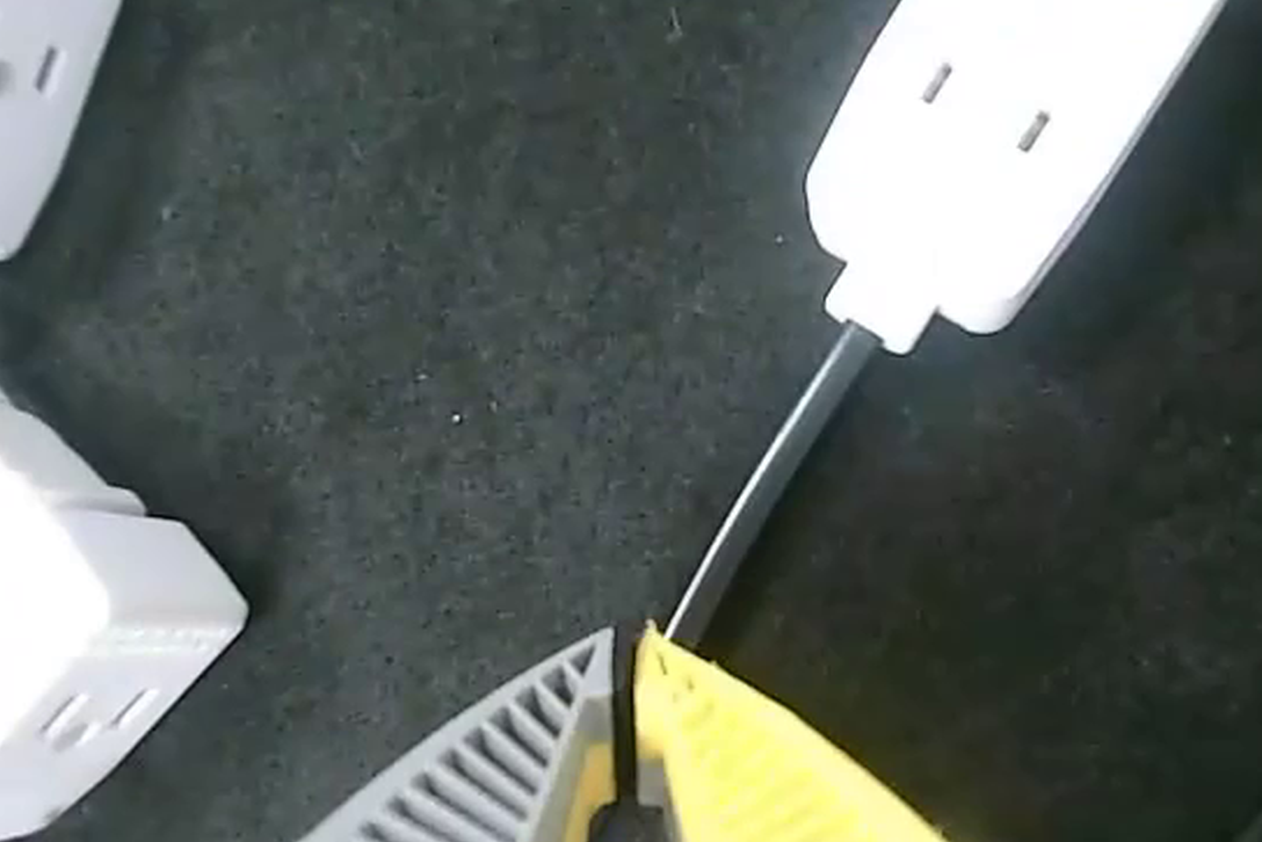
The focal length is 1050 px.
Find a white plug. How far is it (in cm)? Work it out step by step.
Position in the image: (1017, 73)
Endpoints: (882, 33), (1109, 178)
Size in pixels = √((1109 - 882)² + (178 - 33)²) = 269 px
Physical size ≈ 2.9 cm
Distance = focal length · physical size / size in pixels = 1050 · 2.9 / 269 = 11.3 cm
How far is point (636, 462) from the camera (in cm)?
14.4
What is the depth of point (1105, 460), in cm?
13.0
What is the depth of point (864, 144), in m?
0.118
